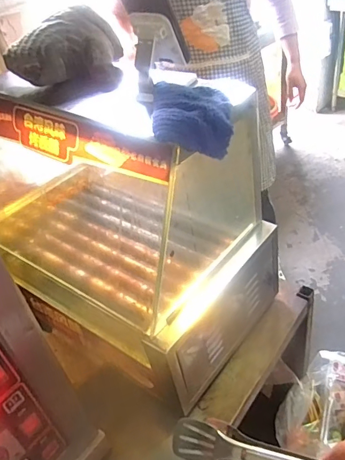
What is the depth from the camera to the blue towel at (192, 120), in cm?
58.7
